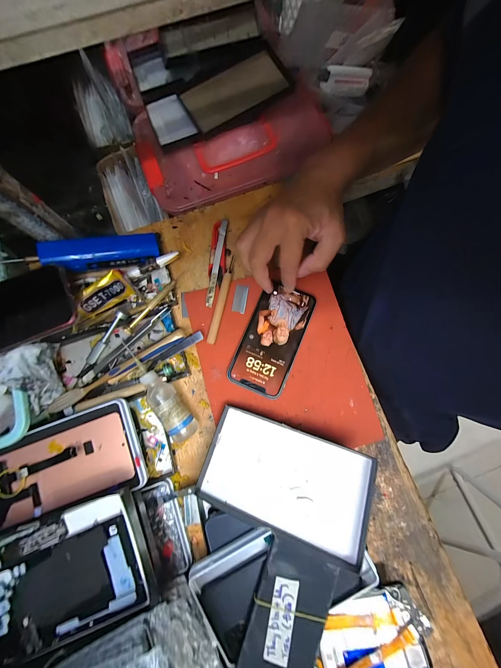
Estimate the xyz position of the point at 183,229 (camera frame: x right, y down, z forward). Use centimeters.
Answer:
(-9.9, -15.7, 36.1)

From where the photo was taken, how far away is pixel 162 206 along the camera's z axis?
0.398 m

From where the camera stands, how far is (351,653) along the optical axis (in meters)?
0.249

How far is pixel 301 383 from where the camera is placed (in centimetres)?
31.8

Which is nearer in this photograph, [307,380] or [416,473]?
[307,380]

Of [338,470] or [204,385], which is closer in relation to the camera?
[338,470]

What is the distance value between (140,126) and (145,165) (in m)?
0.067

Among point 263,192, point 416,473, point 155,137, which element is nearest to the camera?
point 263,192

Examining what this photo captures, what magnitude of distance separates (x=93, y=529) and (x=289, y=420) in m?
0.226

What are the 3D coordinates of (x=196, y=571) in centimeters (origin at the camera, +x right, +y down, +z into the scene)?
(-5.8, 25.4, 25.8)

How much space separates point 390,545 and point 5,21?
1.879ft

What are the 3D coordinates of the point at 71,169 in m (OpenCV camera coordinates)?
(-0.413, -0.380, 0.557)

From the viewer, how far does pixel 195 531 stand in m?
0.293

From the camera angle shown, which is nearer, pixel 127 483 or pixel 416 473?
pixel 127 483

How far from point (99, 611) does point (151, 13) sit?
1.589ft

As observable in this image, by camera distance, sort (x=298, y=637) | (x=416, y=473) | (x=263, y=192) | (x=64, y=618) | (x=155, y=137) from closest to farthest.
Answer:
(x=64, y=618), (x=298, y=637), (x=263, y=192), (x=155, y=137), (x=416, y=473)

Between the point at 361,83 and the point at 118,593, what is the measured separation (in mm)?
815

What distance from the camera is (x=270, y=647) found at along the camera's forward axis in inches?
9.46

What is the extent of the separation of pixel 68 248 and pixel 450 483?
1.349 m

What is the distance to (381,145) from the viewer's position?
284 millimetres

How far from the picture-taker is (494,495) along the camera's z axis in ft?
2.683

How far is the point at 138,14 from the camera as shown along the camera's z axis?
0.172m

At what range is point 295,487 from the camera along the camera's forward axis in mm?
269
